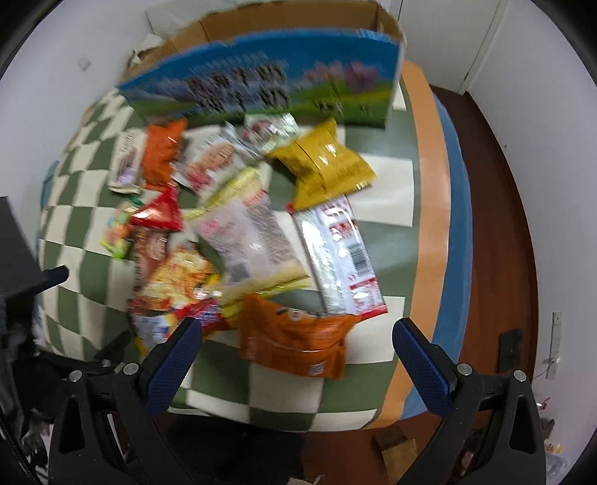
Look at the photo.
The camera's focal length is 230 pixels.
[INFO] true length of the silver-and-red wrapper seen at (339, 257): 114 mm
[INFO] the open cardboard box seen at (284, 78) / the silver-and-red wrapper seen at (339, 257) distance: 185 mm
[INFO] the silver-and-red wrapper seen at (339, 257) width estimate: 56 mm
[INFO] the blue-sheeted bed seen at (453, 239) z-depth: 218 mm
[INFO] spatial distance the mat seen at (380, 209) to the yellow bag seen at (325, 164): 73 mm
